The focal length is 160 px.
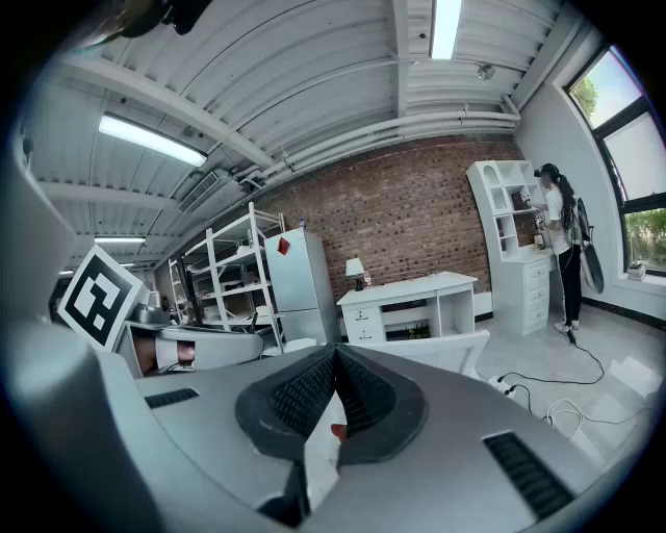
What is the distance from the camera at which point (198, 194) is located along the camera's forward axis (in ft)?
6.12

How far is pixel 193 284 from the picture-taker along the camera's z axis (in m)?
2.09

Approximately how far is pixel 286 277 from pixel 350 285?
844mm

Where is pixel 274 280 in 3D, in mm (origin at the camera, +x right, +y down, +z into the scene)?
(-686, 143, 1660)

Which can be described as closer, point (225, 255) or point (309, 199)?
point (309, 199)

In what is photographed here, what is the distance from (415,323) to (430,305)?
45.4 centimetres

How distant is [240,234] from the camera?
2.15 m

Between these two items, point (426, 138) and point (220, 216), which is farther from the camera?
point (220, 216)

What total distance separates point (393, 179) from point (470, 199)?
1.03 metres

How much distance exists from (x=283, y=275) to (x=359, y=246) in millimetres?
1000

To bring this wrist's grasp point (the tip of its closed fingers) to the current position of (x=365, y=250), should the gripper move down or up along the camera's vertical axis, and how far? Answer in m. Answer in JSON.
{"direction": "up", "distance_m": 0.273}

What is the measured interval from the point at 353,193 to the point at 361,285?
4.005 ft

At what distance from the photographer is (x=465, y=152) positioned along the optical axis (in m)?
1.47

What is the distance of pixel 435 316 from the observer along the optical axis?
1.27 meters

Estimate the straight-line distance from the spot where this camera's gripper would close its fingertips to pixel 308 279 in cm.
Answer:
148.0

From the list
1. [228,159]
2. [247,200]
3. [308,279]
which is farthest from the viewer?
[247,200]

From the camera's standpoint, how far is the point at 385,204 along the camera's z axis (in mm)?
1855

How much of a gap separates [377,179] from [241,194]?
2.16m

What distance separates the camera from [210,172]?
5.404 ft

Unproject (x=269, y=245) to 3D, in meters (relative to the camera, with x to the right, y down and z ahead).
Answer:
(-0.745, -0.249, 1.646)

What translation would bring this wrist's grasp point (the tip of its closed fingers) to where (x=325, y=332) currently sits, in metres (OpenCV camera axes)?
(-0.110, 0.627, 1.460)

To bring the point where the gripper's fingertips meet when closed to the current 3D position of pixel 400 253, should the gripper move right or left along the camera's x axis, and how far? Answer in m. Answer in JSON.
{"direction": "right", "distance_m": 0.790}

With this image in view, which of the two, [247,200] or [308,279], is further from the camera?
[247,200]

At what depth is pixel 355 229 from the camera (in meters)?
1.99

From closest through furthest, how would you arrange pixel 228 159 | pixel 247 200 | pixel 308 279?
pixel 308 279, pixel 228 159, pixel 247 200

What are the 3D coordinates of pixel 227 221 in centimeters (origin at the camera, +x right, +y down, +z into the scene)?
(-211.8, -90.3, 262.6)

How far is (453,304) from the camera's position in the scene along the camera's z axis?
1463 mm
